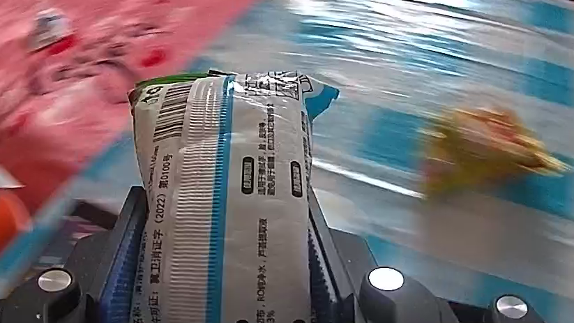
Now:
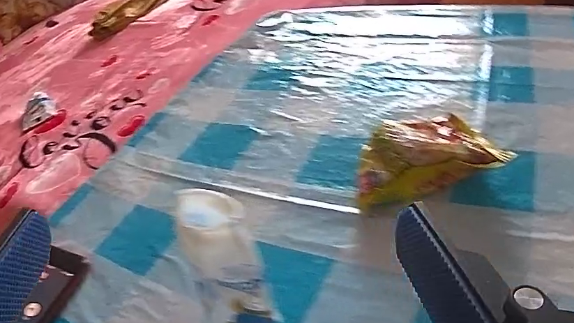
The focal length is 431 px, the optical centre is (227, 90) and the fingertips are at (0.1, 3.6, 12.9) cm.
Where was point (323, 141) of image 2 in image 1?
[380, 114]
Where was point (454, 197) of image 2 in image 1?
[503, 193]
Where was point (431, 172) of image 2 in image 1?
[491, 169]
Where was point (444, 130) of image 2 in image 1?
[503, 128]
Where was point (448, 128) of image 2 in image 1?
[507, 125]
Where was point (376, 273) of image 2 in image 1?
[437, 261]
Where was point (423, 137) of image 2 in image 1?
[488, 134]
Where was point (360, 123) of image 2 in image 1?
[414, 99]
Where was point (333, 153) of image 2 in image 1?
[391, 128]
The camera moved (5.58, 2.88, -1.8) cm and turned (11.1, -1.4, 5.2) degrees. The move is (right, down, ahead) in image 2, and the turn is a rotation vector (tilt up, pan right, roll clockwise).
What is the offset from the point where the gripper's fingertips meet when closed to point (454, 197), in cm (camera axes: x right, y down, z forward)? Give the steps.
Match in image 1: (503, 193)
Lens distortion: too large to triangulate
Depth ~ 23.8 cm
Right of the camera ~ 14.3 cm
Down from the camera ~ 6.7 cm
From the fingertips = (right, down, depth) - fingertips = (14.3, 6.7, 23.8) - (0.1, 3.6, 12.9) = (14.2, 3.1, 10.9) cm
Between the fingers? no
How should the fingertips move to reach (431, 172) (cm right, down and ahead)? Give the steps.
Match in image 1: (491, 169)
Lens distortion: too large to triangulate
Depth ~ 23.9 cm
Right of the camera ~ 12.5 cm
Down from the camera ~ 5.0 cm
From the fingertips = (right, down, depth) - fingertips = (12.5, 5.0, 23.9) - (0.1, 3.6, 12.9) = (12.4, 1.4, 11.0) cm
Between the fingers? no
